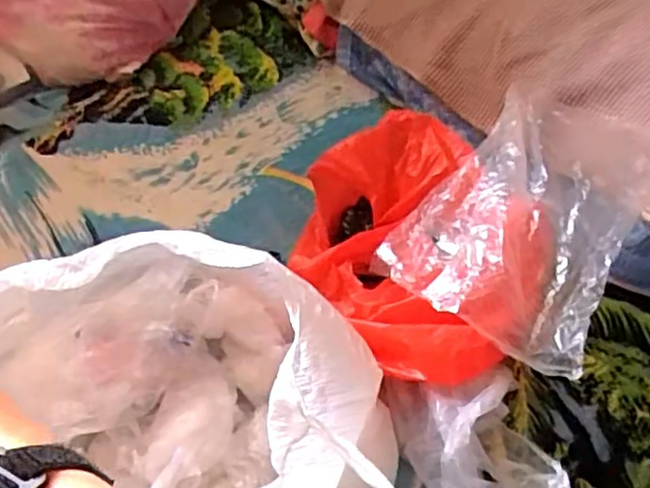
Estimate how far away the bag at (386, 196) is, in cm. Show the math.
Opposite edges: (399, 109), (399, 380)
Physical span: about 27.9 cm
Span in pixels = 380 - 109 = 271 px
Focal length: about 640 px
Distance = focal length * physical span / span in pixels = 640 * 27.9 / 271 = 65.9 cm
